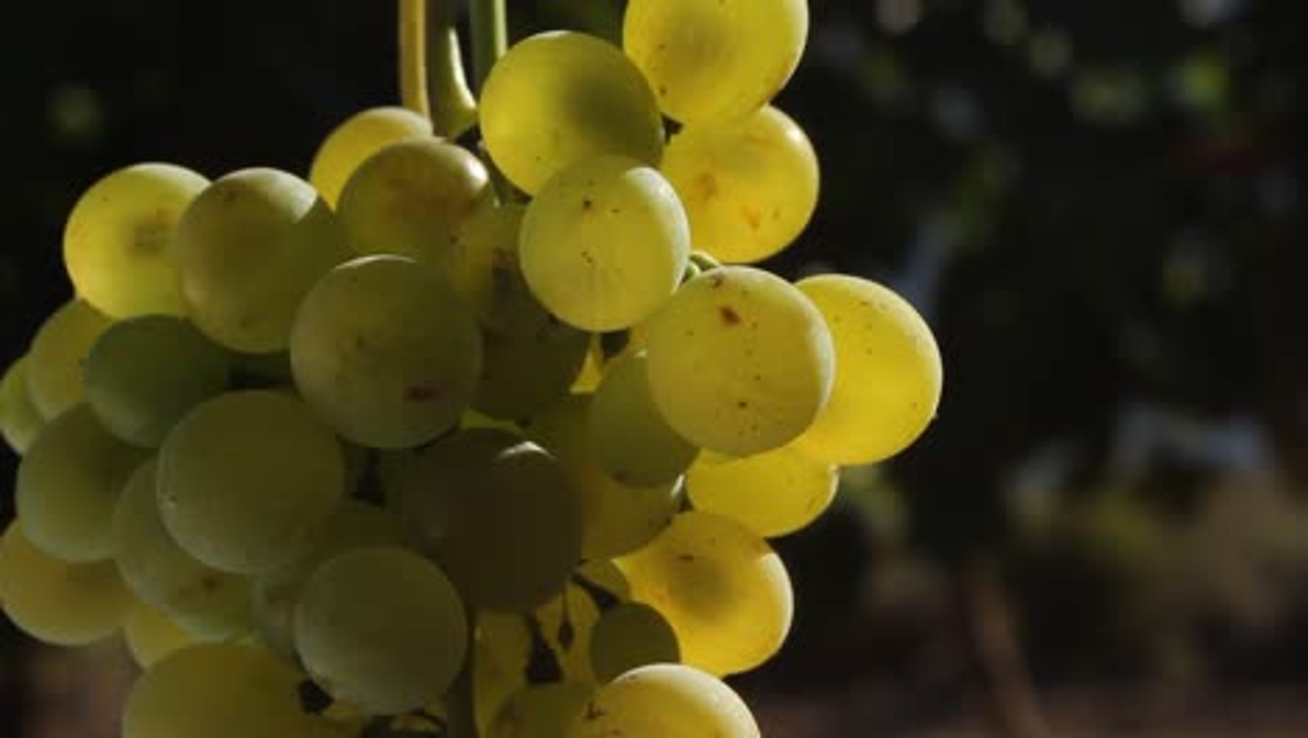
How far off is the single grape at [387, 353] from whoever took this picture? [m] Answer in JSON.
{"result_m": 0.221}
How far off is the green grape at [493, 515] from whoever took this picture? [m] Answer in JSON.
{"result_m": 0.223}
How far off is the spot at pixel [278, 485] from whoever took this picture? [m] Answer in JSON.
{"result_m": 0.224}
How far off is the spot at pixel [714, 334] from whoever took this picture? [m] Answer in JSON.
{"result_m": 0.220}
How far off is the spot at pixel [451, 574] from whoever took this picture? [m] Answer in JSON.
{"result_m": 0.225}
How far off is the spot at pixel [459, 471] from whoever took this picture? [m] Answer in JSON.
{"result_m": 0.223}
